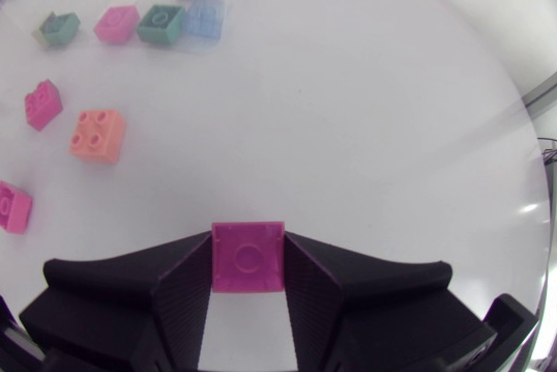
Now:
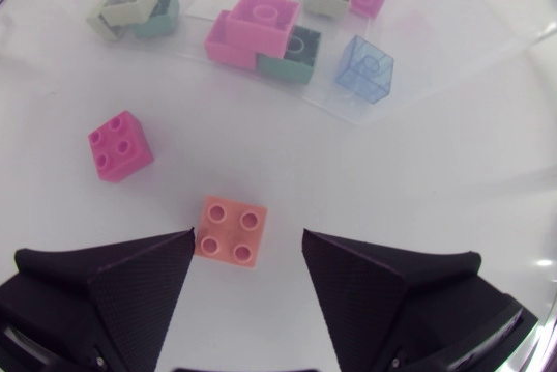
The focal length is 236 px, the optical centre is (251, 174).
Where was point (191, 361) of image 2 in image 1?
hidden
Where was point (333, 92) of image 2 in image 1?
[188, 41]
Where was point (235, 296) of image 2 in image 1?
[105, 200]
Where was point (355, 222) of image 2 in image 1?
[204, 124]
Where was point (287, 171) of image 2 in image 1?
[145, 96]
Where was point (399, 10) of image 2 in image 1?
out of view
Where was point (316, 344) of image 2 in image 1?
hidden
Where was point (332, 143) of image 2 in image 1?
[182, 72]
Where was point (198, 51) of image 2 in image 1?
[99, 40]
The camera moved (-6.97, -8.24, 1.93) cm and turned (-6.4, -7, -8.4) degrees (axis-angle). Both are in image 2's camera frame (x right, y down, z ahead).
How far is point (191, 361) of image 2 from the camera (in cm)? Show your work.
Same point in image 1: hidden, so can't triangulate
Depth by eye ≈ 11.5 cm
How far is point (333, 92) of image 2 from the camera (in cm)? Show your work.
Same point in image 1: (188, 41)
Lens distortion: too large to triangulate
Depth by eye ≈ 14.4 cm
